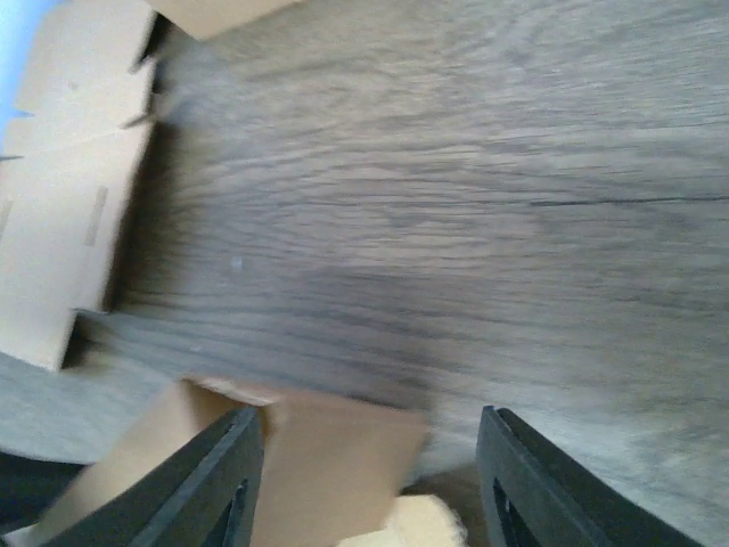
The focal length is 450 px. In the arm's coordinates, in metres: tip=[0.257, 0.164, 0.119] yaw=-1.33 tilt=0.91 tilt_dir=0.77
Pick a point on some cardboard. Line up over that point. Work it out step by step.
Cardboard: pixel (340, 456)
Spot straight below the gripper: (513, 426)
Gap right in the image ≈ -0.043 m
Gap up in the image ≈ -0.010 m
Image right, in the arm's axes = (cos(yaw), sin(yaw)) = (cos(-1.33), sin(-1.33)) = (0.238, -0.971)
Image up, in the arm's axes = (-sin(yaw), cos(yaw)) = (0.971, 0.238)
Move = gap right · image right + gap up · image up = -0.043 · (0.238, -0.971) + (-0.010) · (0.971, 0.238) = (-0.020, 0.039) m
New position = tip + move = (0.257, 0.164) + (-0.020, 0.039) = (0.237, 0.203) m
Distance to move = √((-0.020)² + 0.039²) = 0.044 m
Lined up already (within 0.02 m)? 0.044 ≥ 0.02, so no
